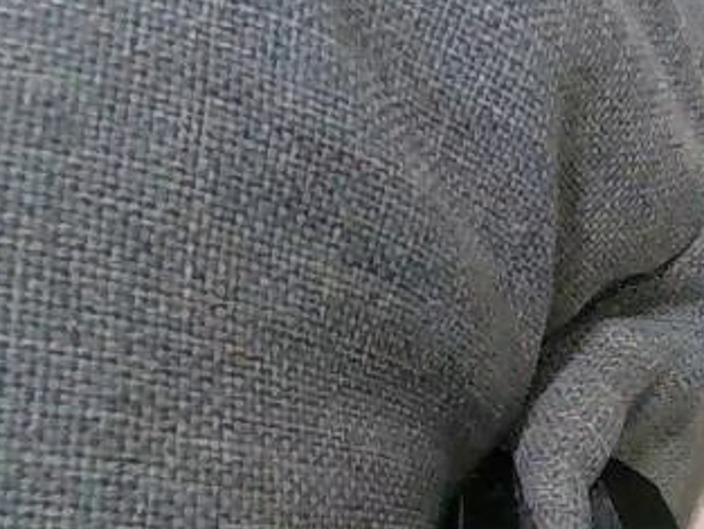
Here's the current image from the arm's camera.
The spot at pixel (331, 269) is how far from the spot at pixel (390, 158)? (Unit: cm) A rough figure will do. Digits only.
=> 1
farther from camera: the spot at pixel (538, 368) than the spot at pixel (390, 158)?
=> yes
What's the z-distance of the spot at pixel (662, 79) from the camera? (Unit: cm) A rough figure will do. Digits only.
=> 9
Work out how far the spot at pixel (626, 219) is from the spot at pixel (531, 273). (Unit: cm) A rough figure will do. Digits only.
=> 2
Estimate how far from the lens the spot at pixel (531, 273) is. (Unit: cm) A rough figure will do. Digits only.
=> 8
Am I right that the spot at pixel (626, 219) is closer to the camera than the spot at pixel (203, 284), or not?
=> no
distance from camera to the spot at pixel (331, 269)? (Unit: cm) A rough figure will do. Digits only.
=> 7
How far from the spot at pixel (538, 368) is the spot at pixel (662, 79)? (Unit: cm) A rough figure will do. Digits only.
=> 3
